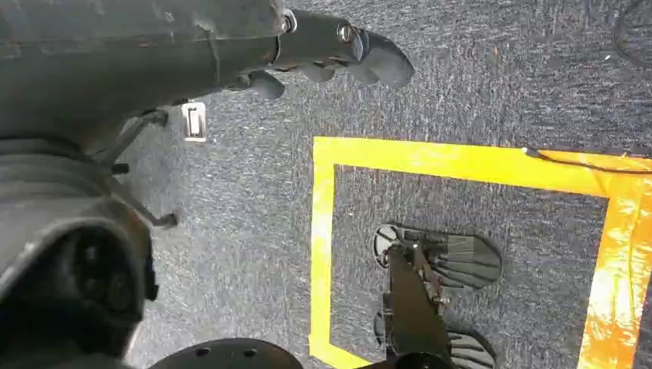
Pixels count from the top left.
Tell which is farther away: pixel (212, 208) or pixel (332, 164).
Pixel (212, 208).
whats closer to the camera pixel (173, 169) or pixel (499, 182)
Pixel (499, 182).
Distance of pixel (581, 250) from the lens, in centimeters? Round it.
47 cm.
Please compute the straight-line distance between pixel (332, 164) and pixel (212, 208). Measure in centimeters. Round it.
44 cm.
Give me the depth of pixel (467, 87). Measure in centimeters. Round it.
53 cm.
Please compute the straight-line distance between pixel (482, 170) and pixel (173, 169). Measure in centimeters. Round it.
88 cm.
